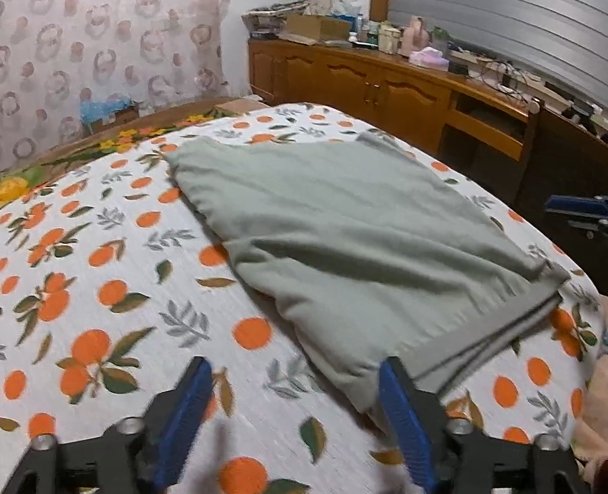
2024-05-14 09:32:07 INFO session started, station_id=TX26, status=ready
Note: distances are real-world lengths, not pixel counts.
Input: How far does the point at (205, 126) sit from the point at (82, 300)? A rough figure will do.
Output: 0.27 m
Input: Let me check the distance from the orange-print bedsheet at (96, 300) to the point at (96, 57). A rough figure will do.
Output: 1.94 m
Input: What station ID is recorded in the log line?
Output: TX26
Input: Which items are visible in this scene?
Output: The scene shows a grey-green garment, a white sheet printed with oranges and leaves, a wooden cabinet with assorted items on top, a patterned curtain and parts of a gripper.
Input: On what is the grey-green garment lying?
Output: On the orange-print sheet
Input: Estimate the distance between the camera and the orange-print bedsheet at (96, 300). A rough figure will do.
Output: 0.17 m
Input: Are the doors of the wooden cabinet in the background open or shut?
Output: The doors of the wooden cabinet are shut.
